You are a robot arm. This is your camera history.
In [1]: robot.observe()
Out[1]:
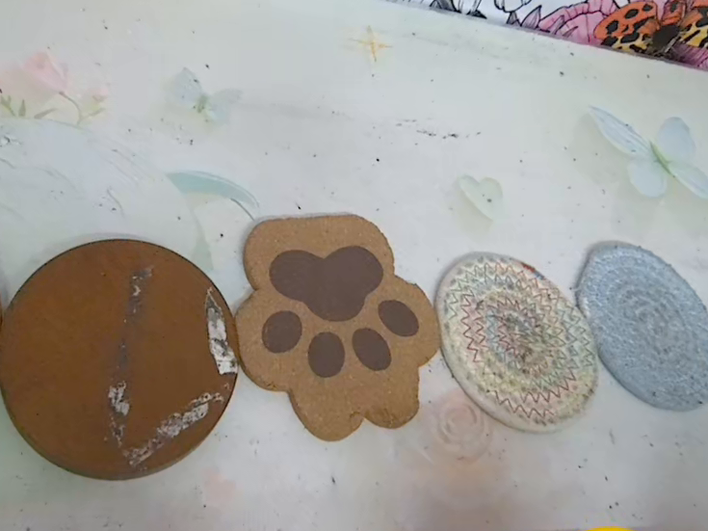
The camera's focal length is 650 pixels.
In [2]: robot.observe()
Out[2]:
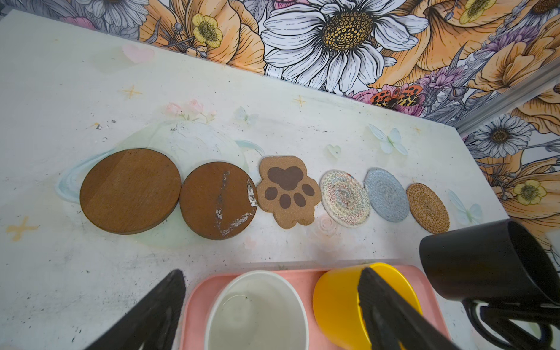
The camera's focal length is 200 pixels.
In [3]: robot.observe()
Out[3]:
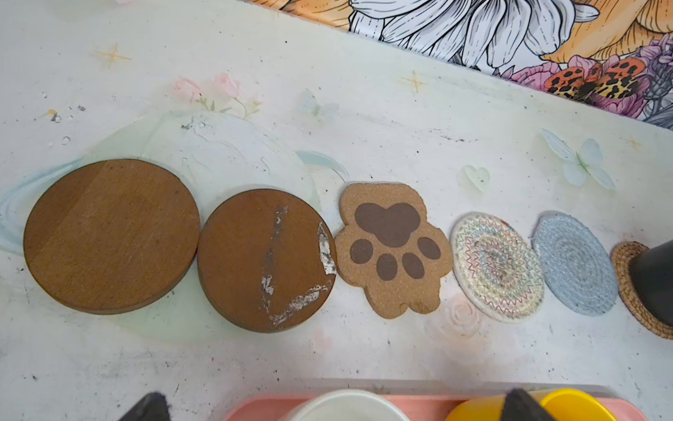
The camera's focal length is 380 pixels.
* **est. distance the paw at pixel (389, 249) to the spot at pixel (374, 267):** 23 mm
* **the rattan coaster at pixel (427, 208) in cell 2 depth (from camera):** 448 mm
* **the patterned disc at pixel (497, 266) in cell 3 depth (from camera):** 372 mm
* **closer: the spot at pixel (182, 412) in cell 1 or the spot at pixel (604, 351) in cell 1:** the spot at pixel (182, 412) in cell 1
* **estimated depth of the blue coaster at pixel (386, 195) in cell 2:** 417 mm
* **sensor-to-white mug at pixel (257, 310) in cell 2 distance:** 246 mm
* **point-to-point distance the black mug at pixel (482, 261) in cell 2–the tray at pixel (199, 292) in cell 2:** 323 mm
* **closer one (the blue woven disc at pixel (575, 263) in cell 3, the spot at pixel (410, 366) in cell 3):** the spot at pixel (410, 366) in cell 3
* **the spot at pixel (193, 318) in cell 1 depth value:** 318 mm
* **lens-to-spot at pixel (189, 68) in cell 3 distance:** 366 mm
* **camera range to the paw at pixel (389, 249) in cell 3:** 340 mm
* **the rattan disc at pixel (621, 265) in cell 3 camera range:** 437 mm
